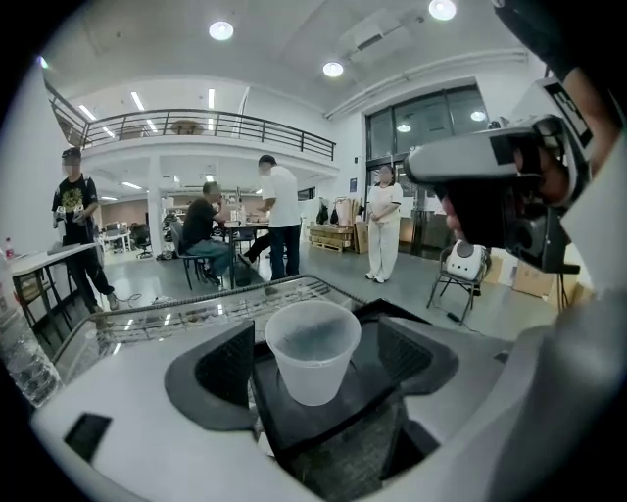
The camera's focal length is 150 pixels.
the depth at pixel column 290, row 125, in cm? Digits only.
373.3

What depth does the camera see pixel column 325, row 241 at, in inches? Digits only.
154.3

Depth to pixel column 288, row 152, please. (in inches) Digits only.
142.1

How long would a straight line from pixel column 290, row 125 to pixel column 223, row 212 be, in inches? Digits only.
160.9

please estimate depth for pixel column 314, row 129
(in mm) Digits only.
4178

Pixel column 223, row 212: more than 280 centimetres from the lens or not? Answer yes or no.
no

